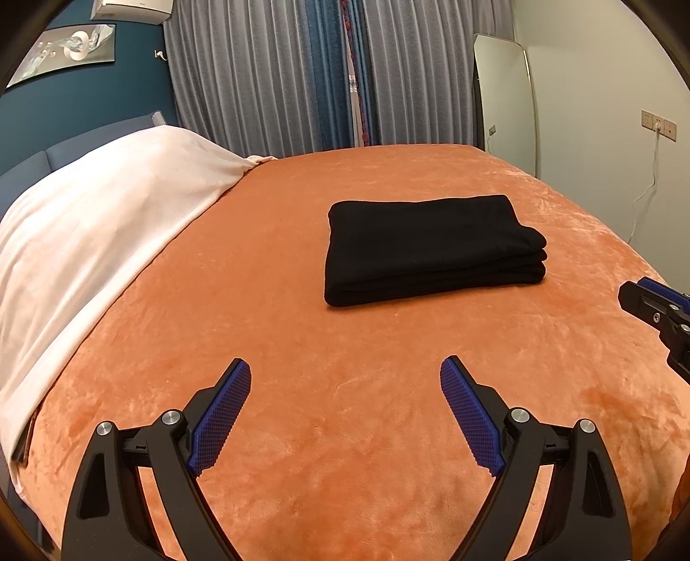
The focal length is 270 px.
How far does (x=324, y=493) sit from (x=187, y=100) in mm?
2704

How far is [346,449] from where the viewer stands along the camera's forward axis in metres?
0.185

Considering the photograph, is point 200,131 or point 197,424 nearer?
point 197,424

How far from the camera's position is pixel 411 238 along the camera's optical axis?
347 millimetres

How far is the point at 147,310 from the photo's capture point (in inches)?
14.57

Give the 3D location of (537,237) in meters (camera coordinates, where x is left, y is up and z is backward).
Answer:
(-0.266, 0.073, -0.300)

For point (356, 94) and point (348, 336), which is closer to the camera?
point (348, 336)

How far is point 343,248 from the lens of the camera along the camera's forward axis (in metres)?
0.361

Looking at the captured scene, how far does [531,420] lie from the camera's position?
0.213 feet

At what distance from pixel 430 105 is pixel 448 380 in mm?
2093

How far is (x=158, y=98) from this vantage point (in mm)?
1360

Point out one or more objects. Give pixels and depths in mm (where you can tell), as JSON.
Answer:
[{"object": "black pants", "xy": [427, 248], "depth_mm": 325}, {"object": "mirror", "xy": [505, 99]}, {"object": "orange blanket", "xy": [302, 345], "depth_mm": 282}, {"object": "cream cover", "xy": [95, 225]}]

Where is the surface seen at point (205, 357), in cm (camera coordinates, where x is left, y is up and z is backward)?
(16.9, -8.1, -28.0)

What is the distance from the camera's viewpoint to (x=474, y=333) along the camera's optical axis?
262 millimetres

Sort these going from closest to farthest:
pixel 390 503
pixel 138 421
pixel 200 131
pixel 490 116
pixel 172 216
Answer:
pixel 390 503 → pixel 138 421 → pixel 172 216 → pixel 200 131 → pixel 490 116

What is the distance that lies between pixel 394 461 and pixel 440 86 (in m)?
2.166

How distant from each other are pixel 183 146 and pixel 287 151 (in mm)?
1252

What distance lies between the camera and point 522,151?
1797mm
